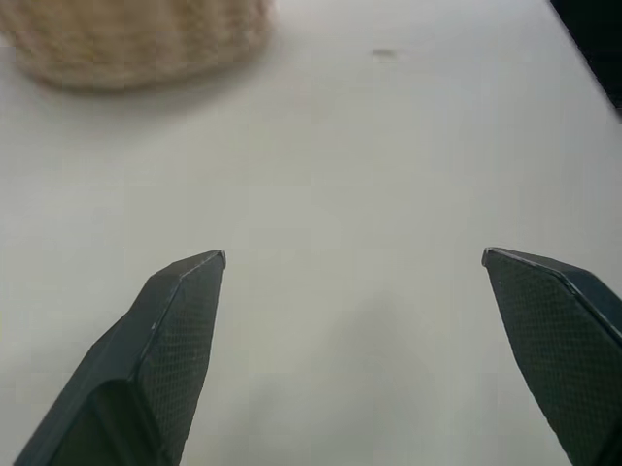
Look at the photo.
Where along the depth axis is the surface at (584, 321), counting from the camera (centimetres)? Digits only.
6.4
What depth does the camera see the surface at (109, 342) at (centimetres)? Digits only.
6.1
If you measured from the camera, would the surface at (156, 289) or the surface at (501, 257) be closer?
surface at (156, 289)
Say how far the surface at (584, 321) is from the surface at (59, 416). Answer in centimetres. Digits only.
8.3
